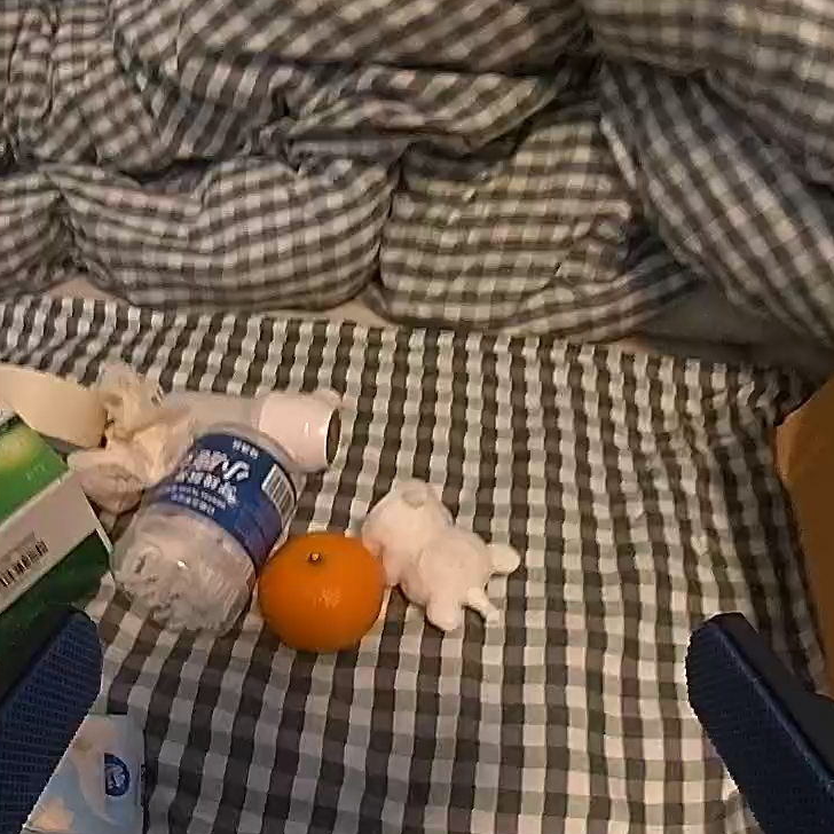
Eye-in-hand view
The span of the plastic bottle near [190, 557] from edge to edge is 0.060 m.
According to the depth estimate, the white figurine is 0.316 m from the camera.
